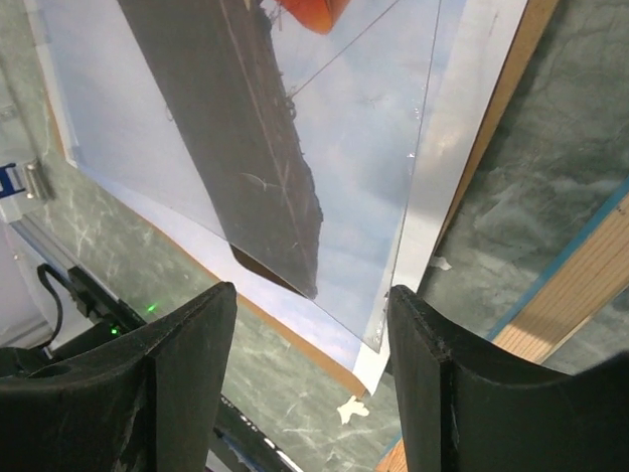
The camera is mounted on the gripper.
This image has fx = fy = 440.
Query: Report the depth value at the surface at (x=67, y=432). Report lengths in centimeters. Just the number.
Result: 5.5
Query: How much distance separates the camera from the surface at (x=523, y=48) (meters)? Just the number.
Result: 0.119
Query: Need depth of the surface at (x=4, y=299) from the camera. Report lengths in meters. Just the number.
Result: 0.671
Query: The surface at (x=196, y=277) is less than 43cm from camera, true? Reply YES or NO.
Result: YES
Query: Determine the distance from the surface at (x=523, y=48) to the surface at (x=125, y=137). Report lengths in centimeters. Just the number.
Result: 24.0
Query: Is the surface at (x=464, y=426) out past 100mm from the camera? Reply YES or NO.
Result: NO
